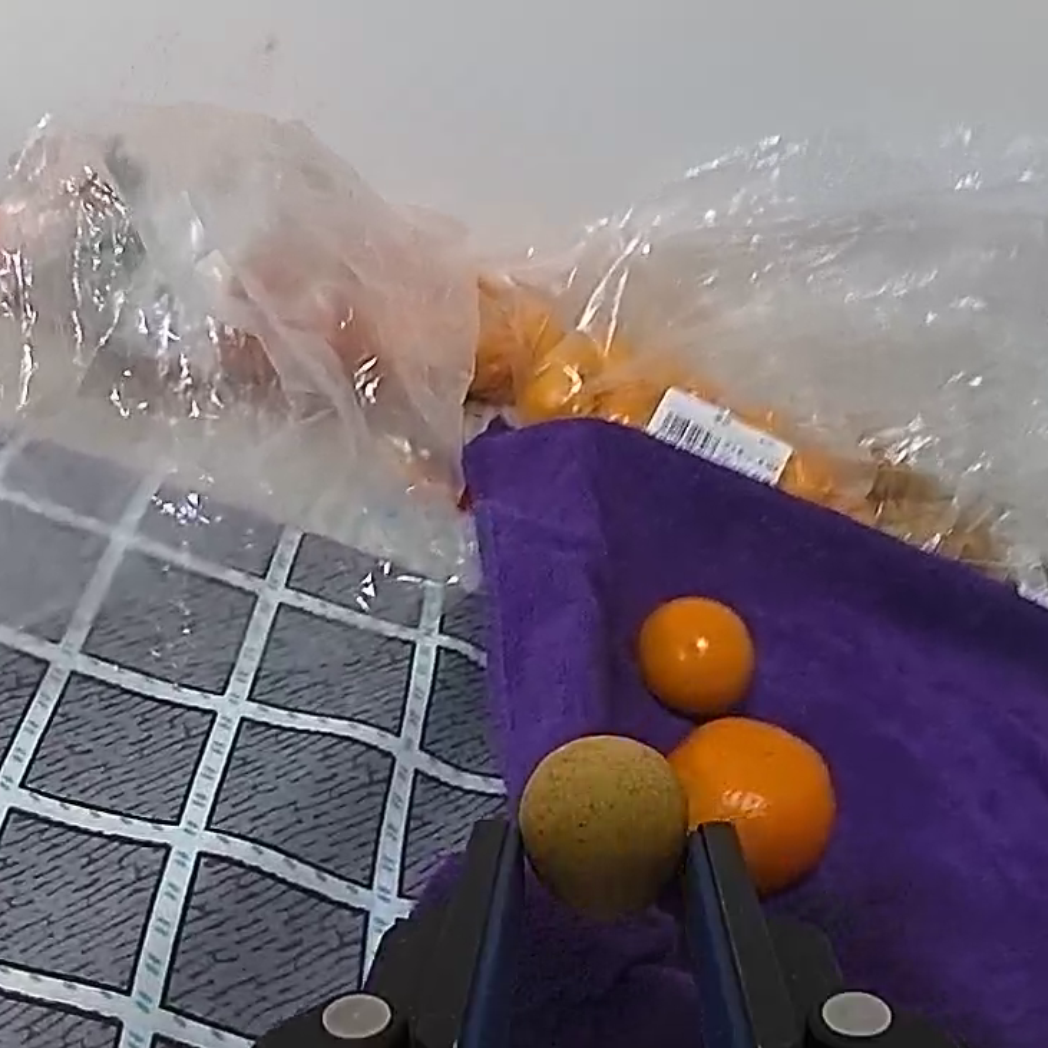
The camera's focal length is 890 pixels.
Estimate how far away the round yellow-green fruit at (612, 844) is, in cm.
11.9
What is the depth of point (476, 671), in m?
0.228
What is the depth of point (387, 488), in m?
0.240
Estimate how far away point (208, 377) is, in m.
0.225
